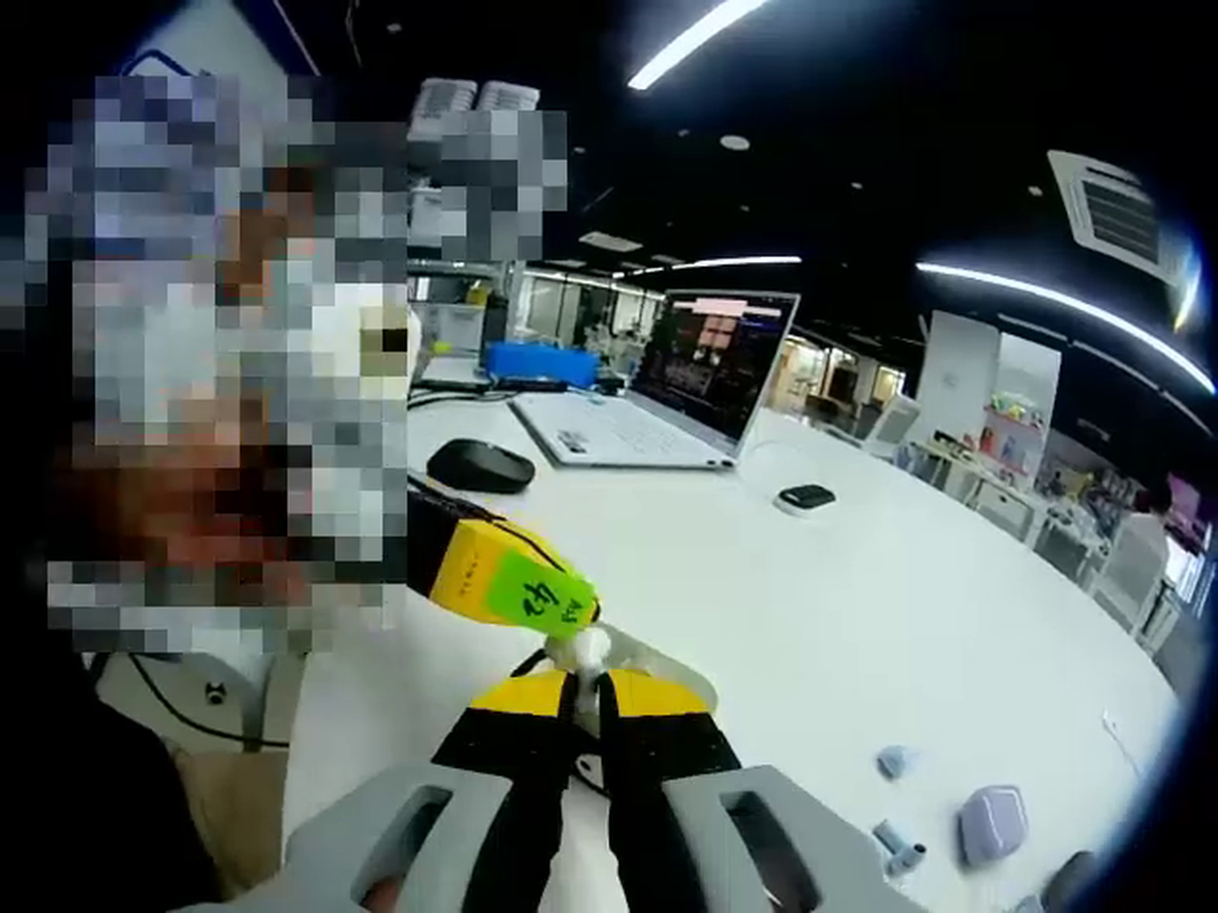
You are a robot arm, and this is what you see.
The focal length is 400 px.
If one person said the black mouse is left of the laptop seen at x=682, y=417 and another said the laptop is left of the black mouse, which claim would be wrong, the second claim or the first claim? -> The second claim
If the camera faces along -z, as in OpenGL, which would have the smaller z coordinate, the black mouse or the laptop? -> The laptop
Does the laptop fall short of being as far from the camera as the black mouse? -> No
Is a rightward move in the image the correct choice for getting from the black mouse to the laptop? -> Yes
